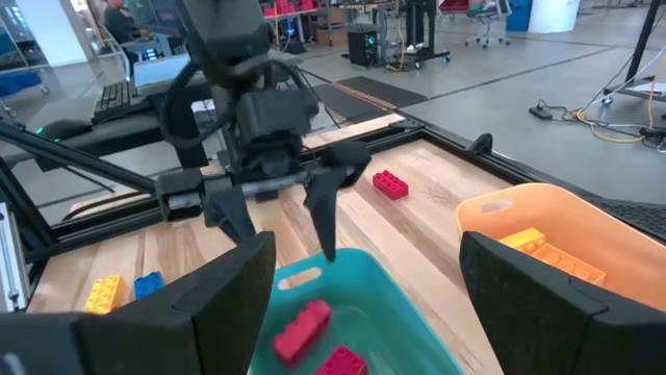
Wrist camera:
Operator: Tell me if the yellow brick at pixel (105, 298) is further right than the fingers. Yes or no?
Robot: no
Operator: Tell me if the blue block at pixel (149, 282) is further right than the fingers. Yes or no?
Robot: no
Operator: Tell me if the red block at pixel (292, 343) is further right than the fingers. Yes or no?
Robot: no
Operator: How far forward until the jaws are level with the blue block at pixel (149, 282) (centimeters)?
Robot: 26.1
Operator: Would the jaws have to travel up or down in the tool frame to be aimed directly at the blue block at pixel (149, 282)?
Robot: down
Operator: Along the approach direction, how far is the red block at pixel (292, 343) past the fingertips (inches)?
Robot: 6.0
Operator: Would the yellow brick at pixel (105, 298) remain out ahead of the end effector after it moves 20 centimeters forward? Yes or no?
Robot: yes
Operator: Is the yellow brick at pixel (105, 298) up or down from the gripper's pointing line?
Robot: down
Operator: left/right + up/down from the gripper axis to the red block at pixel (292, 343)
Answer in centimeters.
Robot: 5.3 left, then 19.5 down
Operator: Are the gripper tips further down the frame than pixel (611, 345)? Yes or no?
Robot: no
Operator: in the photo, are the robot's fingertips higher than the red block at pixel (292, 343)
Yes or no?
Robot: yes
